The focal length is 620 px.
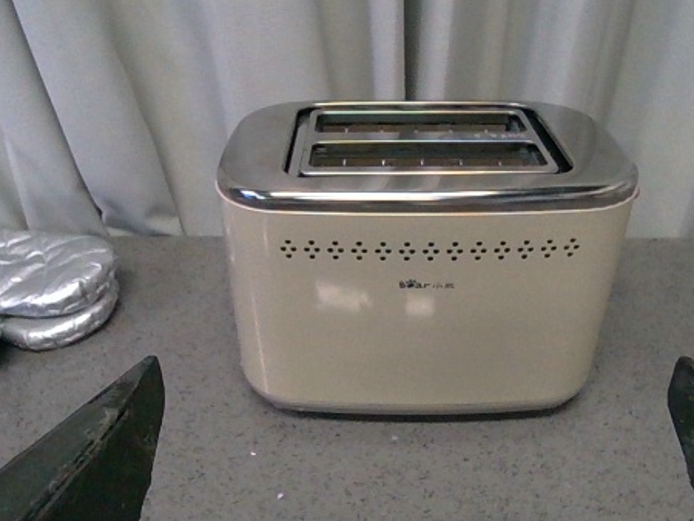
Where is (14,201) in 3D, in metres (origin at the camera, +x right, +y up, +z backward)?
(-0.343, 0.062, -0.631)

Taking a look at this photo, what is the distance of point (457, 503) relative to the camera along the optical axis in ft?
1.25

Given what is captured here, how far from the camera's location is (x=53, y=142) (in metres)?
0.57

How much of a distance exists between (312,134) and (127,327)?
0.817ft

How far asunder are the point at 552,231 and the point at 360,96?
29.8cm

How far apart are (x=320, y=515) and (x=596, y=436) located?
0.635 feet

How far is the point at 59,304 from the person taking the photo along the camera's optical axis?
492 millimetres

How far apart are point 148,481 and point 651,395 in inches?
17.35

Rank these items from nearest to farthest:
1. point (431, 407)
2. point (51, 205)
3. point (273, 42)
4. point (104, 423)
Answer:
point (104, 423) < point (431, 407) < point (273, 42) < point (51, 205)

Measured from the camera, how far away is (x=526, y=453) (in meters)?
0.41

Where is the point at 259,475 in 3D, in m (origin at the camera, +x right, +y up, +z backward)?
(-0.056, -0.137, -0.398)

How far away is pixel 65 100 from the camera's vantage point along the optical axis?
540 mm

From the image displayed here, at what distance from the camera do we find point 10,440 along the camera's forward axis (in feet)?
1.40

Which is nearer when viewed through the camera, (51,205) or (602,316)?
(602,316)

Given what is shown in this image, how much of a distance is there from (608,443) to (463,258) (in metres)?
0.18

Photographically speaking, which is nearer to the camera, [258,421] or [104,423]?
[104,423]

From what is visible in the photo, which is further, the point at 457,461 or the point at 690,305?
the point at 690,305

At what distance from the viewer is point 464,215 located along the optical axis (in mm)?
328

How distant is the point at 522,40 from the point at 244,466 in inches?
17.33

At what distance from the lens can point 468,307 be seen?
36.4 centimetres

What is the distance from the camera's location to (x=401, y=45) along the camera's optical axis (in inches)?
21.08

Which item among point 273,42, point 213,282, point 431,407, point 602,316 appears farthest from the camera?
point 213,282

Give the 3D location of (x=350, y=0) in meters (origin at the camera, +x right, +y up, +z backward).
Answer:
(0.003, 0.228, -0.527)
